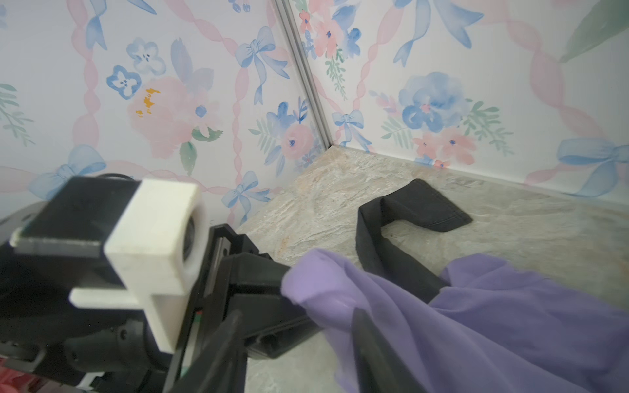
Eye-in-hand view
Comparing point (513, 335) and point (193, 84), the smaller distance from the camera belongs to point (513, 335).
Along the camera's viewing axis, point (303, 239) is 0.574 meters out.
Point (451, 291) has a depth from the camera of 0.301 meters.
